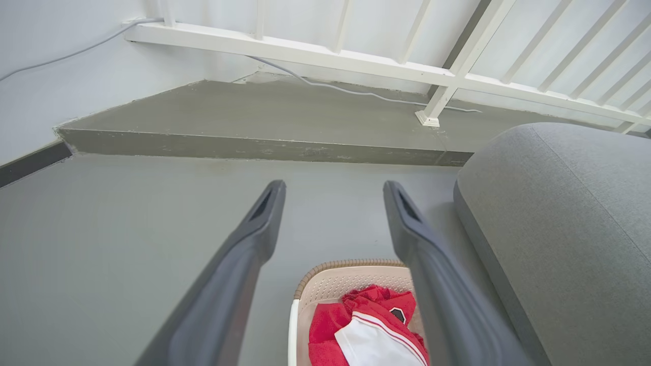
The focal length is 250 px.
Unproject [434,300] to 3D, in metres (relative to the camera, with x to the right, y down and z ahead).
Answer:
(0.029, 0.033, 0.064)

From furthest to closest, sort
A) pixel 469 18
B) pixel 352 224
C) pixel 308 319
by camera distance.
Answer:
pixel 469 18 > pixel 352 224 > pixel 308 319

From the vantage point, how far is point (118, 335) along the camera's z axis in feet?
1.26

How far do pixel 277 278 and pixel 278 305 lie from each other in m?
0.05

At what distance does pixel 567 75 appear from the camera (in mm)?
855

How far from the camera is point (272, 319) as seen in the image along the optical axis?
45.3 cm

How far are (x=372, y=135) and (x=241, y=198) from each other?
0.42 m

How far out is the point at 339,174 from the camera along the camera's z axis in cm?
72.2

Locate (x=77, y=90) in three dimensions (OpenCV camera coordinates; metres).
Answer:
(-0.521, -0.180, 0.501)

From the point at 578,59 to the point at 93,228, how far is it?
1.47 meters

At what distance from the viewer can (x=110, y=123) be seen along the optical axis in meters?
0.56

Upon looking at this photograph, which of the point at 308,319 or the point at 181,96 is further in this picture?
the point at 181,96

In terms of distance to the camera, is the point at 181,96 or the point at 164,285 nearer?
the point at 164,285

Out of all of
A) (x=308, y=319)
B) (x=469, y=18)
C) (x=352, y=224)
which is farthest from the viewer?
(x=469, y=18)

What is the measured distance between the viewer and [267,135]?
25.58 inches

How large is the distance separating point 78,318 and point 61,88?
1.450 feet

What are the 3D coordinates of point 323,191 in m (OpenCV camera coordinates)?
(-0.001, 0.044, 0.669)

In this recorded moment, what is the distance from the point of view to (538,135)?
19.36 inches

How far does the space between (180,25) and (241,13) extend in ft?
0.71

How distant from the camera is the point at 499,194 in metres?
0.53

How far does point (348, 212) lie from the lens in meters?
0.64

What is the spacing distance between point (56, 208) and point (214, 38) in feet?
1.61
